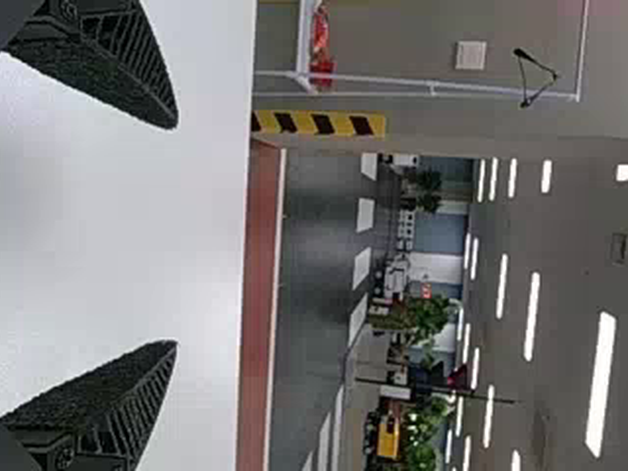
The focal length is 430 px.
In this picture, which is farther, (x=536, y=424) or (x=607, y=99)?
(x=536, y=424)

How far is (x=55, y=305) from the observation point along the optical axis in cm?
26.3

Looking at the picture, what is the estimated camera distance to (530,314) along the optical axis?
19.105 ft

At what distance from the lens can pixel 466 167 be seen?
1161.6 cm

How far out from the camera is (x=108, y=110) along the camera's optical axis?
289 mm

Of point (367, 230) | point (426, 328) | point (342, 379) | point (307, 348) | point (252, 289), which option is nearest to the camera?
point (252, 289)

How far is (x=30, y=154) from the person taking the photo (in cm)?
23.8

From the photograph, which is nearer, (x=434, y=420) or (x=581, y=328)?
(x=581, y=328)

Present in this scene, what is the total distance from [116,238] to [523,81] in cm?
194.2

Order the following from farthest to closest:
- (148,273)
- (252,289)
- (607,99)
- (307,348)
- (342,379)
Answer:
(342,379) > (307,348) > (252,289) > (607,99) > (148,273)

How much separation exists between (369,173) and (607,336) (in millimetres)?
4764

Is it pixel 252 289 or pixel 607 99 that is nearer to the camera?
pixel 607 99

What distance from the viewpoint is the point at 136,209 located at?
1.063 feet

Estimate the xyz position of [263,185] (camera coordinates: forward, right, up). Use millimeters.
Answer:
(2841, -323, 331)

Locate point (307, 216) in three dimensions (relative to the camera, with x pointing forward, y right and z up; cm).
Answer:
(389.9, -5.4, 17.0)

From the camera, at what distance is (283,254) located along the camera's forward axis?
3.35 metres

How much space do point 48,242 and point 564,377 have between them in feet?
17.35

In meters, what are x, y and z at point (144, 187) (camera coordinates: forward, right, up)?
(0.330, -0.127, 0.036)

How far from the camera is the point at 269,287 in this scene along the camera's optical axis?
10.155ft

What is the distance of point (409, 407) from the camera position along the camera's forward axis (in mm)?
11358

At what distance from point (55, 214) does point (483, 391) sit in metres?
10.04

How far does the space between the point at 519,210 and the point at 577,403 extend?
158.69 inches

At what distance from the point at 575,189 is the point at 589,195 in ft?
1.55
